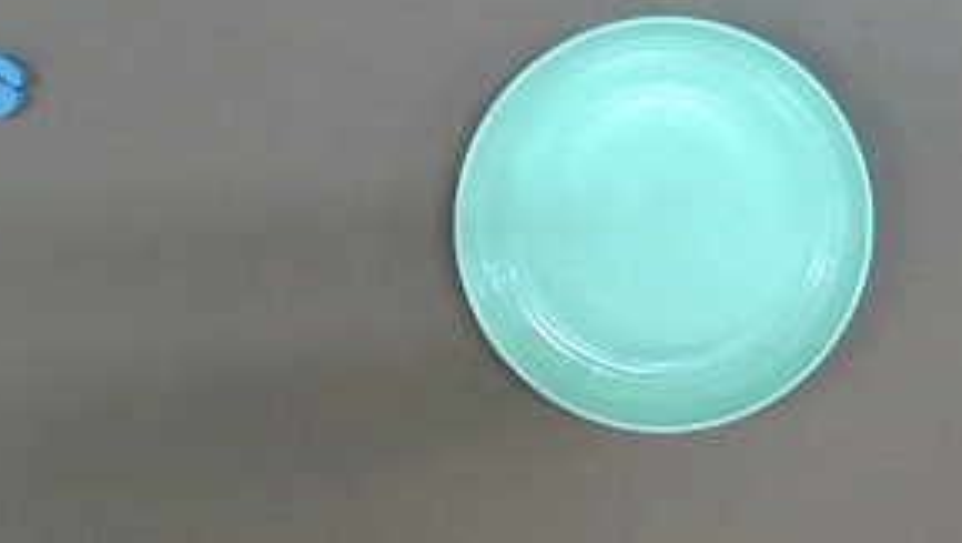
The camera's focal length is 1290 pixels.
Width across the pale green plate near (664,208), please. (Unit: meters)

approx. 0.197 meters

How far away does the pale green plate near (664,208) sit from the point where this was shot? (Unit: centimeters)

approx. 62.8 centimeters

